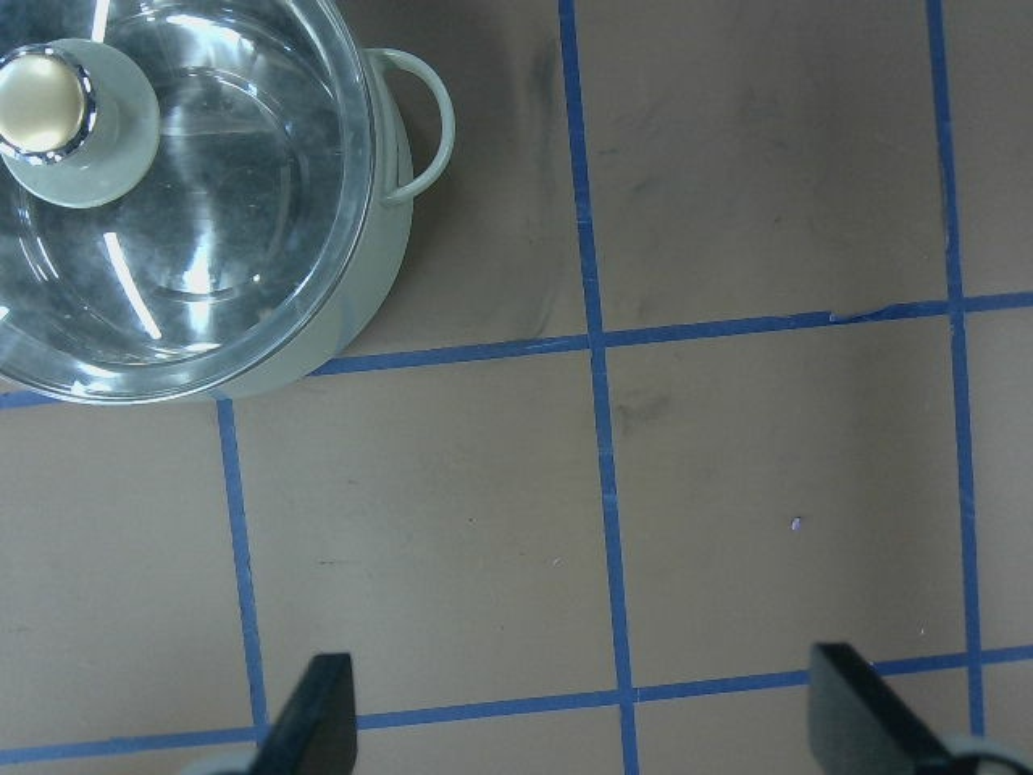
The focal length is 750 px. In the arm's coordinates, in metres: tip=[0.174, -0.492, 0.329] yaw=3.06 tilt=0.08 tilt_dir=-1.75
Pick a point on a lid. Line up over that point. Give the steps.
Lid: pixel (149, 294)
Where the gripper would land: (536, 472)
Error right in the image ≈ -0.212 m
Error up in the image ≈ 0.110 m
Image right, in the arm's axes = (cos(yaw), sin(yaw)) = (cos(3.06), sin(3.06)) = (-0.997, 0.082)
Image up, in the arm's axes = (-sin(yaw), cos(yaw)) = (-0.082, -0.997)
Move = error right · image right + error up · image up = -0.212 · (-0.997, 0.082) + 0.110 · (-0.082, -0.997) = (0.202, -0.127) m
Goal = tip + move = (0.174, -0.492) + (0.202, -0.127) = (0.376, -0.619) m
Length of the move = √(0.202² + (-0.127)²) = 0.239 m
Lined up before the move (within 0.02 m)? 0.239 ≥ 0.02, so no
